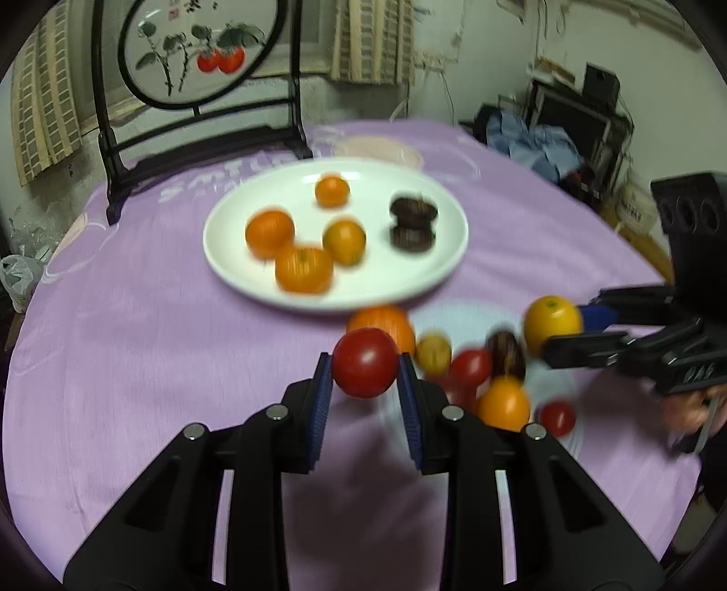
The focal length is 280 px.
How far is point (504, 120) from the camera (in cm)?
94.8
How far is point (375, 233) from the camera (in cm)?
27.6
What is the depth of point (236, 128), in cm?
84.4
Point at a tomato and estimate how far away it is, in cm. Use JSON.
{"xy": [364, 366], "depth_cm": 10.6}
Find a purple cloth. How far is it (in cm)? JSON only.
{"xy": [135, 345], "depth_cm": 16.3}
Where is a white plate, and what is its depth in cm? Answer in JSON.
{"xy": [390, 276], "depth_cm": 23.2}
